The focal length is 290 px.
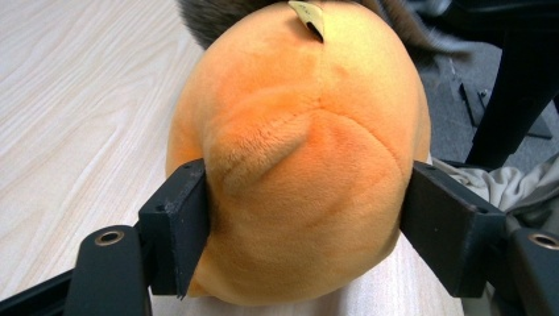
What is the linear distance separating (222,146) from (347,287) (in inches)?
4.41

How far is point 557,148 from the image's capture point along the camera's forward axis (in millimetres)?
1097

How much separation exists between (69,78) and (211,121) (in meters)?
0.242

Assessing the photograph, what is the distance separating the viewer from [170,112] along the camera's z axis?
0.733 feet

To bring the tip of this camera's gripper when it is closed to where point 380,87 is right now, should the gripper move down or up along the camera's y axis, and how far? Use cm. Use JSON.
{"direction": "up", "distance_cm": 2.5}

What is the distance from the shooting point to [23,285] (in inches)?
5.59

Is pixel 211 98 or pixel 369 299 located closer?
pixel 211 98

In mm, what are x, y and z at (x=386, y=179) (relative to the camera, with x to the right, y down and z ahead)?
(28, 6, 75)

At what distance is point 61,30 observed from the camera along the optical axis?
297mm

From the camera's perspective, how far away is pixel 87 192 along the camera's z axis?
176 mm

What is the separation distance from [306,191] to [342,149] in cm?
1.4

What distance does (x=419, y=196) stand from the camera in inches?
3.33

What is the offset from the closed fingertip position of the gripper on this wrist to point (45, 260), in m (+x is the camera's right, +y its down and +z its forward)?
(-0.133, 0.046, 0.036)

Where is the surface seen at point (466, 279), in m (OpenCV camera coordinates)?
(0.046, 0.030, 0.069)

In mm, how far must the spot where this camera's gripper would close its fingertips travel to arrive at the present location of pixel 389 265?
80

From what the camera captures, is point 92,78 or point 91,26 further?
point 91,26

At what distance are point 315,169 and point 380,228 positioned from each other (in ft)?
0.089

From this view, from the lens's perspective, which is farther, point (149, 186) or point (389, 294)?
point (149, 186)

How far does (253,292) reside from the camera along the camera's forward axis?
87mm

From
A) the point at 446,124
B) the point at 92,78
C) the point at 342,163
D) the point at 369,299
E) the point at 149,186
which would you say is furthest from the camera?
the point at 446,124

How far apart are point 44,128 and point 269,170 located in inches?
8.74

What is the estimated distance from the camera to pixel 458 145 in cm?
109.3

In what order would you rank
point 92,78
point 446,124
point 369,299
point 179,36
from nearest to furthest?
point 369,299, point 92,78, point 179,36, point 446,124

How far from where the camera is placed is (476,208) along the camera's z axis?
0.066 m

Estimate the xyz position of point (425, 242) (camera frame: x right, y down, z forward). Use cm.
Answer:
(4.2, 2.5, 8.3)

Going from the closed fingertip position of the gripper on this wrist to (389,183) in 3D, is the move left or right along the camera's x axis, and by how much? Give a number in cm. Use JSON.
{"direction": "right", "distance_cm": 2.0}

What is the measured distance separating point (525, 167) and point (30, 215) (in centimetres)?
135.6
